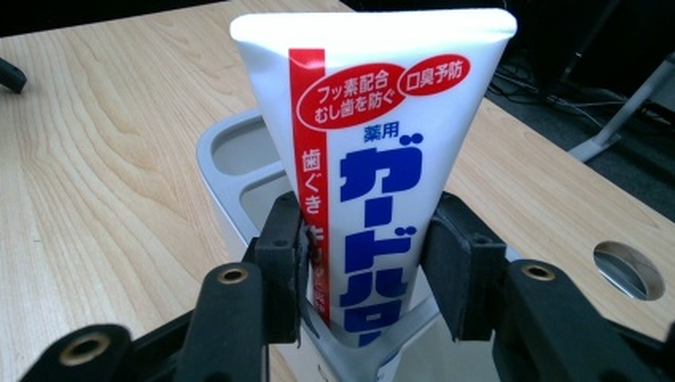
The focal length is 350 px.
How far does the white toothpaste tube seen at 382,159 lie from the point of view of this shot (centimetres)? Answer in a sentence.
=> Along the camera's viewing axis, the white toothpaste tube seen at 382,159 is 7.1 centimetres out.
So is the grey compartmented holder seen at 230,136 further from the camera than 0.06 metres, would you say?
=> Yes.
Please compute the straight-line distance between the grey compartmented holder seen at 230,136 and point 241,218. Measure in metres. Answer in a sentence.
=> The segment joining the grey compartmented holder seen at 230,136 and point 241,218 has a length of 0.049 metres.
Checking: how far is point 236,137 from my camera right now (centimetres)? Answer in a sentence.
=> Point 236,137 sits 15.8 centimetres from the camera.
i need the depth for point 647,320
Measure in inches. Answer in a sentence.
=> From where the picture was taken, point 647,320 is about 9.4 inches away.
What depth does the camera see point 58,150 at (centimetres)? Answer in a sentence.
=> Point 58,150 sits 28.1 centimetres from the camera.
